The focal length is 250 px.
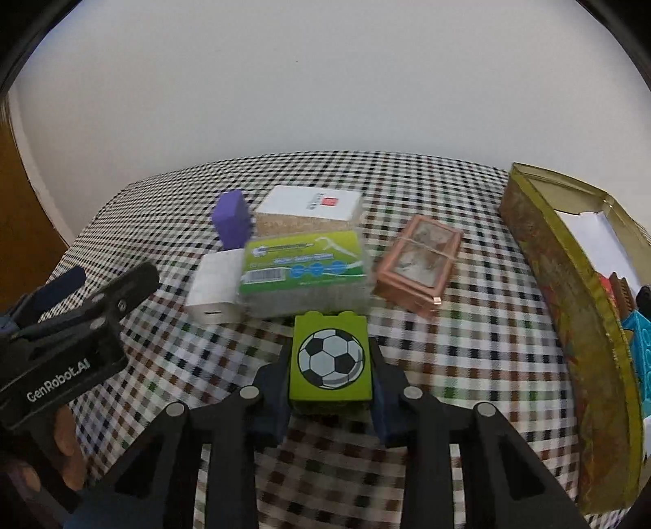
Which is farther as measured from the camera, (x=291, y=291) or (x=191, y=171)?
(x=191, y=171)

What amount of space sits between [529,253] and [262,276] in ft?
0.65

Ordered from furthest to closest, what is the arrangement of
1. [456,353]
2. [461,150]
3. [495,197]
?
[461,150] > [495,197] > [456,353]

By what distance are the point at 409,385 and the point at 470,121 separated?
32.8 cm

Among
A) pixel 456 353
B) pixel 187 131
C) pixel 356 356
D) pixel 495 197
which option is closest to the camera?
pixel 356 356

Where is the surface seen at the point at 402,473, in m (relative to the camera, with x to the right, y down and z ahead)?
(0.034, 0.090, 0.086)

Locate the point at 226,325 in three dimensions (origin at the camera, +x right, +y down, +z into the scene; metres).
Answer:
(-0.065, 0.030, 0.150)

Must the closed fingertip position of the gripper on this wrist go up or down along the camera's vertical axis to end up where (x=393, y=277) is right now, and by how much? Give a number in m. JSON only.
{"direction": "up", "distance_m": 0.037}

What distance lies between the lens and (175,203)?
0.908 feet

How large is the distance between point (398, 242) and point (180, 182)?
0.35 m

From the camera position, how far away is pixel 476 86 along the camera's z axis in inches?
7.92

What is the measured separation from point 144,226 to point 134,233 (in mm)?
17

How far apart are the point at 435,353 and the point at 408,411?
6.4 centimetres

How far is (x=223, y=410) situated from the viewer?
64 mm

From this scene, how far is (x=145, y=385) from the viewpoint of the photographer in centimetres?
12.2

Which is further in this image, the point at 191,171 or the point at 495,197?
the point at 191,171

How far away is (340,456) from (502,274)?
160mm

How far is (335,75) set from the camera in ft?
0.79

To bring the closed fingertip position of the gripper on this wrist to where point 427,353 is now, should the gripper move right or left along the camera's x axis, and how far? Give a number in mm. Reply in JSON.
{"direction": "right", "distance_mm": 52}

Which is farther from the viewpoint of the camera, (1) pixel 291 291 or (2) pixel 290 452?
(1) pixel 291 291

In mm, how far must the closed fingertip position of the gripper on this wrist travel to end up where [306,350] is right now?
36

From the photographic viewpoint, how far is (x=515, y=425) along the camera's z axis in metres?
0.09

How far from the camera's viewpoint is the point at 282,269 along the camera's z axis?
0.453 ft

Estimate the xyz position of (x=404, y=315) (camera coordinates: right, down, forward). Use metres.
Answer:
(0.044, 0.022, 0.142)

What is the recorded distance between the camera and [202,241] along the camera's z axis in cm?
20.9

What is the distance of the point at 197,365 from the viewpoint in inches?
5.19

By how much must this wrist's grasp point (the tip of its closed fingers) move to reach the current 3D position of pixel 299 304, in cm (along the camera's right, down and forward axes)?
(-1.7, -2.2, 0.8)
